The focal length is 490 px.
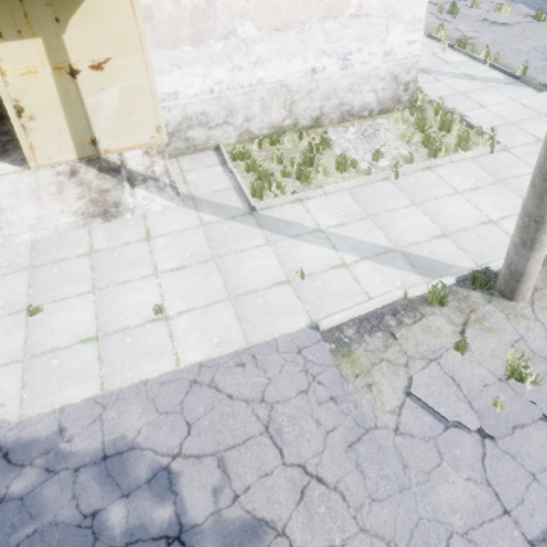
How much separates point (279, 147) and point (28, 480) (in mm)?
7976

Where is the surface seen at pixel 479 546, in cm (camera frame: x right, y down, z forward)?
(206, 267, 522)

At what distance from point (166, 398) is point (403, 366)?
10.3ft

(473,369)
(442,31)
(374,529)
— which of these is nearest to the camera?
(374,529)

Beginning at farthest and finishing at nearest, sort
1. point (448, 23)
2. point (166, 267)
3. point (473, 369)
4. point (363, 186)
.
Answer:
1. point (448, 23)
2. point (363, 186)
3. point (166, 267)
4. point (473, 369)

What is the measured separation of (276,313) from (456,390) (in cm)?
270

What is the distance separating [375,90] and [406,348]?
23.9 ft

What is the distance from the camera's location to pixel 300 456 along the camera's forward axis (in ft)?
19.6

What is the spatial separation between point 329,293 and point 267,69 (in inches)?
218

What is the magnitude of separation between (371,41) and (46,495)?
1035 centimetres

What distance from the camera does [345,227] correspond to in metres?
8.90

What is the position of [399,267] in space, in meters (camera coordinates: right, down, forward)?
(2.11, -0.15, 8.08)

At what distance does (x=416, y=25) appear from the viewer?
35.3 feet

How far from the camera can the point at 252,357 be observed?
275 inches

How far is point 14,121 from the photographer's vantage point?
30.6 ft

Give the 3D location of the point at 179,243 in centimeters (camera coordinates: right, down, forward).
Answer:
(-169, -60, 882)

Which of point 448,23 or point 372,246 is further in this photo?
point 448,23

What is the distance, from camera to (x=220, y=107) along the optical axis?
34.6ft

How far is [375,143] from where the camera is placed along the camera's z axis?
10.8 meters

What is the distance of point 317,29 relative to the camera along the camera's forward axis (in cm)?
1007

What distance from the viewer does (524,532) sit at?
5.27 m

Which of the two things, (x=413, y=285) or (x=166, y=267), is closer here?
(x=413, y=285)

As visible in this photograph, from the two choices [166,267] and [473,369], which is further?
[166,267]
